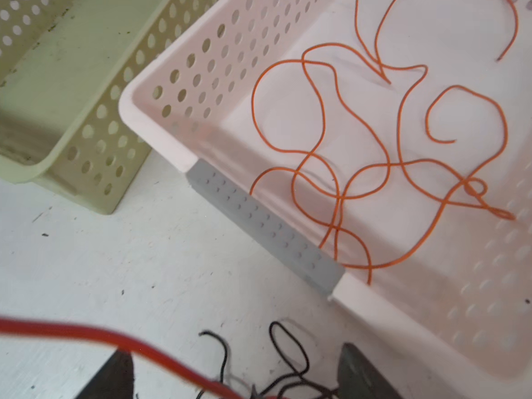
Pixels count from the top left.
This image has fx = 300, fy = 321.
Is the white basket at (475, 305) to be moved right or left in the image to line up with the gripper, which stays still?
Left
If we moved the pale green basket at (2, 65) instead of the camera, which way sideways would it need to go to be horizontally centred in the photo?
Right
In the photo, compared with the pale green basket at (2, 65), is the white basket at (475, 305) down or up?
Down
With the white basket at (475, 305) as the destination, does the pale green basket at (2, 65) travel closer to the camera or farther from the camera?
Closer
